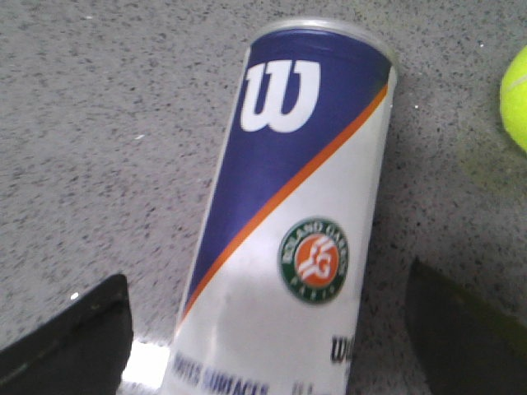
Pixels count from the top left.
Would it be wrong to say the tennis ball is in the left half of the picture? Yes
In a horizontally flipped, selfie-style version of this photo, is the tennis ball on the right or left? Left
